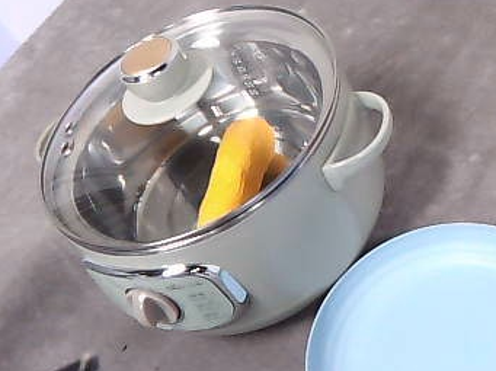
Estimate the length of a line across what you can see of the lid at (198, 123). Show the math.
True size ~ 23.8 cm
Edge pixels: (50, 210), (330, 46)
Apparent size = sqrt((330 - 50)**2 + (210 - 46)**2) = 324 px
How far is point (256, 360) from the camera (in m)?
0.508
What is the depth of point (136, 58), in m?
0.446
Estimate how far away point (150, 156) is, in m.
0.557
